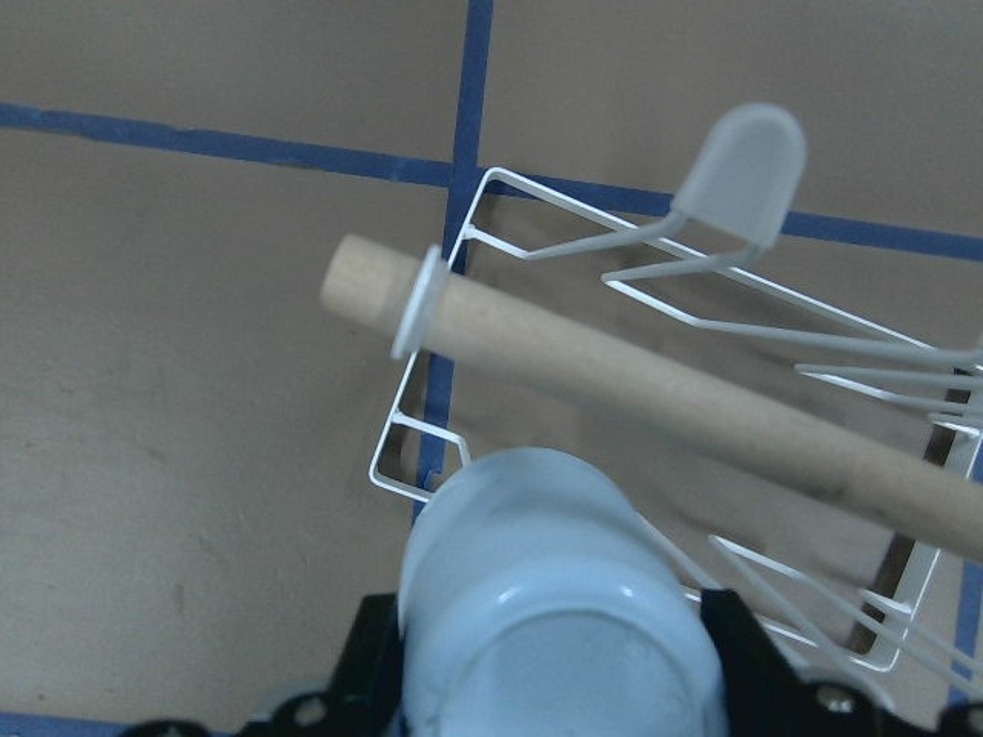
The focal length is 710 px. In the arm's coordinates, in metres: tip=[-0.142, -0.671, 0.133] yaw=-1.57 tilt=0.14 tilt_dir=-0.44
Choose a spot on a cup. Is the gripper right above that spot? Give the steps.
Cup: pixel (546, 590)
Where the gripper would land: (548, 630)
Offset right in the image ≈ -0.004 m
Offset up in the image ≈ 0.017 m
Image right, in the arm's axes = (cos(yaw), sin(yaw)) = (cos(-1.57), sin(-1.57)) = (0.001, -1.000)
Image up, in the arm's axes = (-sin(yaw), cos(yaw)) = (1.000, 0.001)
Move = offset right · image right + offset up · image up = -0.004 · (0.001, -1.000) + 0.017 · (1.000, 0.001) = (0.017, 0.004) m
Target = tip + move = (-0.142, -0.671) + (0.017, 0.004) = (-0.125, -0.667) m
Distance to move = √(0.017² + 0.004²) = 0.017 m
Lined up (within 0.02 m)? 0.017 < 0.02, so yes
